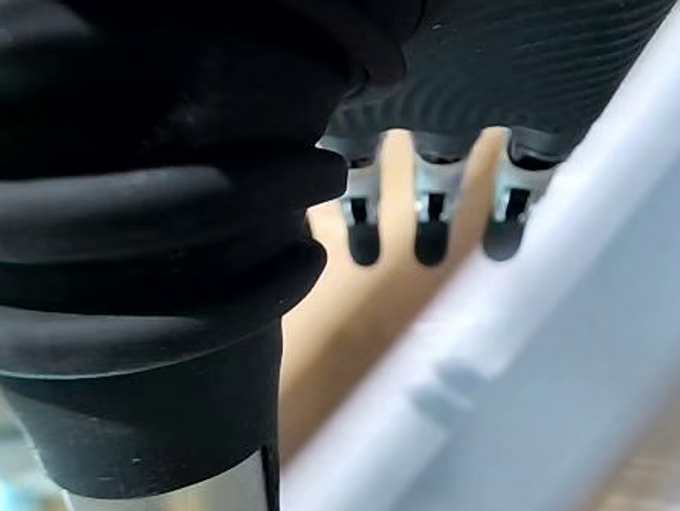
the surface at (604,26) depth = 6.9 centimeters
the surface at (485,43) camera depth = 7.2 centimeters
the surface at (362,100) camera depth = 7.2 centimeters
